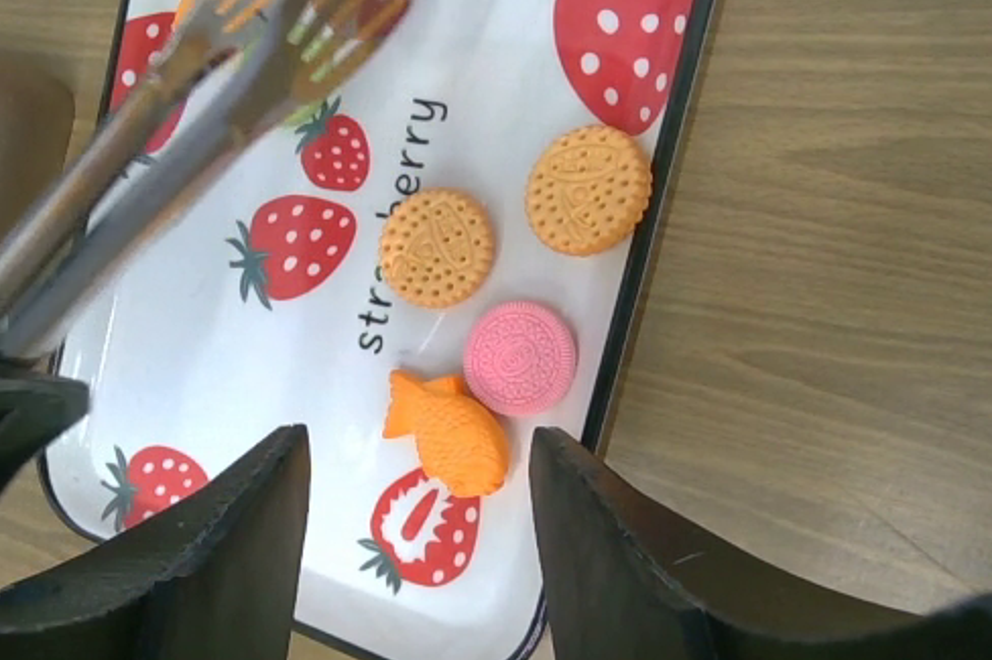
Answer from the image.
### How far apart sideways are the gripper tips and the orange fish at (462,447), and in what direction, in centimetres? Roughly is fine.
2cm to the right

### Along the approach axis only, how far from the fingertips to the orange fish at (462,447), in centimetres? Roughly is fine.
About 9cm

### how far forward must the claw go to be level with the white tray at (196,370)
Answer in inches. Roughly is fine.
About 6in

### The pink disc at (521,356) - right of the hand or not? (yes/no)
Yes

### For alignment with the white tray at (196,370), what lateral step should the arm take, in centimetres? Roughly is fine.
10cm to the left

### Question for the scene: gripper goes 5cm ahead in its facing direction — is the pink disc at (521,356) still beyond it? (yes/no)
Yes

